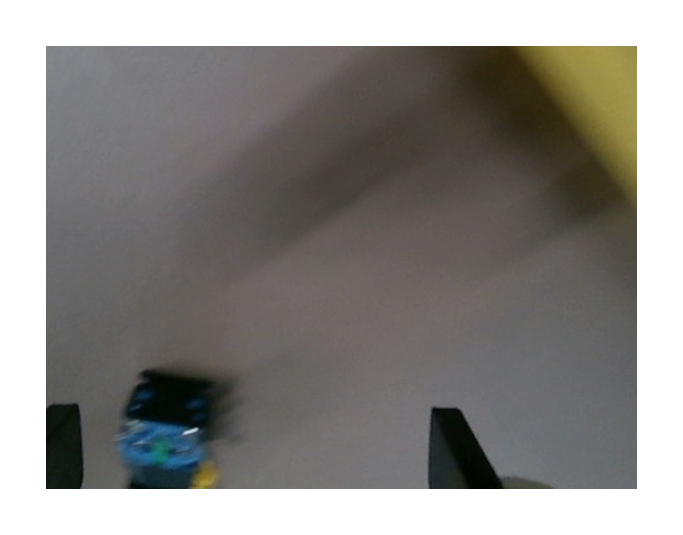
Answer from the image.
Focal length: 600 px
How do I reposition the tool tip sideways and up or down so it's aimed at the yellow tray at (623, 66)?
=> 118mm to the right, then 101mm up
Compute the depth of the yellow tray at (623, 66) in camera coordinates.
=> Around 197mm
